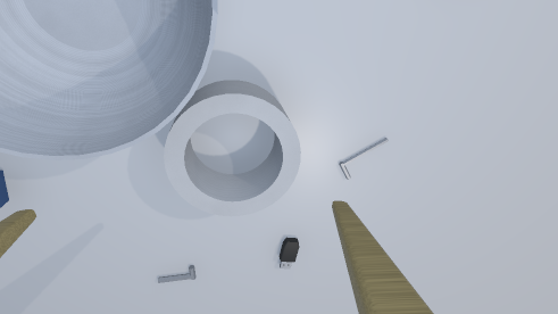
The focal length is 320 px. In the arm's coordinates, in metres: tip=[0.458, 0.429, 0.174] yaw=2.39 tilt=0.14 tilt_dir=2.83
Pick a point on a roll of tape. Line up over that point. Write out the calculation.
Roll of tape: pixel (232, 187)
Spot straight below the gripper: (205, 110)
Error right in the image ≈ 0.015 m
Error up in the image ≈ -0.079 m
Image right, in the arm's axes = (cos(yaw), sin(yaw)) = (cos(2.39), sin(2.39)) = (-0.731, 0.683)
Image up, in the arm's axes = (-sin(yaw), cos(yaw)) = (-0.683, -0.731)
Move = error right × image right + error up × image up = 0.015 × (-0.731, 0.683) + (-0.079) × (-0.683, -0.731) = (0.043, 0.068) m
New position = tip + move = (0.458, 0.429) + (0.043, 0.068) = (0.501, 0.497) m
Distance to move = √(0.043² + 0.068²) = 0.080 m
Lined up before moving (within 0.02 m)? 0.080 ≥ 0.02, so no
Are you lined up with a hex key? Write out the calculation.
Hex key: pixel (359, 155)
Spot straight below the gripper: (205, 110)
Error right in the image ≈ 0.141 m
Error up in the image ≈ -0.068 m
Image right, in the arm's axes = (cos(yaw), sin(yaw)) = (cos(2.39), sin(2.39)) = (-0.731, 0.683)
Image up, in the arm's axes = (-sin(yaw), cos(yaw)) = (-0.683, -0.731)
Move = error right × image right + error up × image up = 0.141 × (-0.731, 0.683) + (-0.068) × (-0.683, -0.731) = (-0.057, 0.146) m
New position = tip + move = (0.458, 0.429) + (-0.057, 0.146) = (0.401, 0.575) m
Distance to move = √((-0.057)² + 0.146²) = 0.157 m
Lined up (within 0.02 m)? 0.157 ≥ 0.02, so no
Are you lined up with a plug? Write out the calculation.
Plug: pixel (289, 251)
Spot straight below the gripper: (205, 110)
Error right in the image ≈ 0.068 m
Error up in the image ≈ -0.174 m
Image right, in the arm's axes = (cos(yaw), sin(yaw)) = (cos(2.39), sin(2.39)) = (-0.731, 0.683)
Image up, in the arm's axes = (-sin(yaw), cos(yaw)) = (-0.683, -0.731)
Move = error right × image right + error up × image up = 0.068 × (-0.731, 0.683) + (-0.174) × (-0.683, -0.731) = (0.069, 0.174) m
New position = tip + move = (0.458, 0.429) + (0.069, 0.174) = (0.527, 0.603) m
Distance to move = √(0.069² + 0.174²) = 0.187 m
Lined up (within 0.02 m)? 0.187 ≥ 0.02, so no
